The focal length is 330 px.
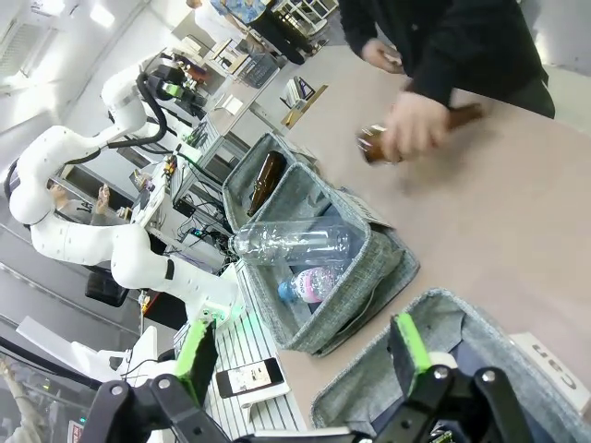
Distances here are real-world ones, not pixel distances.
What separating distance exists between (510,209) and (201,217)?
222.9 cm

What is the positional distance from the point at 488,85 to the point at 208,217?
7.015 feet

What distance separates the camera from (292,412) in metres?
0.65

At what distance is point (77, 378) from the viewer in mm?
515

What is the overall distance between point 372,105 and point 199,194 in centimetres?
195.8

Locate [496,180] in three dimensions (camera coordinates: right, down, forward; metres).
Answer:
(0.288, -0.070, 0.416)

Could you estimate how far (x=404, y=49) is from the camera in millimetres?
662

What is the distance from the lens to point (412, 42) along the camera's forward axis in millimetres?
627

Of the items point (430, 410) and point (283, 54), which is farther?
point (283, 54)

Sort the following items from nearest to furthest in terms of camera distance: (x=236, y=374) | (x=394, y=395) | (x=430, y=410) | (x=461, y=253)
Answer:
(x=430, y=410) → (x=394, y=395) → (x=461, y=253) → (x=236, y=374)

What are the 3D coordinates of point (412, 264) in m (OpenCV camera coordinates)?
(0.166, 0.050, 0.453)

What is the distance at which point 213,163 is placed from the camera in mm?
2473

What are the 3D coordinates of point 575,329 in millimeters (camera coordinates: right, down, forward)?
(300, 108, 253)

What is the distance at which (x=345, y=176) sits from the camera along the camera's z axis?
0.69 meters

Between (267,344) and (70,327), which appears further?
(70,327)

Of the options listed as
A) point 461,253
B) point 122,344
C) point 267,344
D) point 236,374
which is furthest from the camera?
point 122,344

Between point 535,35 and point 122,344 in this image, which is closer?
point 535,35

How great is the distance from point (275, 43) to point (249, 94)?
2.90 meters

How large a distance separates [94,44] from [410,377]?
524.7cm

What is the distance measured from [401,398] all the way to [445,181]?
329mm

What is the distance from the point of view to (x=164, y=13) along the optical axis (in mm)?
4228

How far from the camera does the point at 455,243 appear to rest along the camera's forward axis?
426 mm

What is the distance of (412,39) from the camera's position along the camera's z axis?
2.025 feet
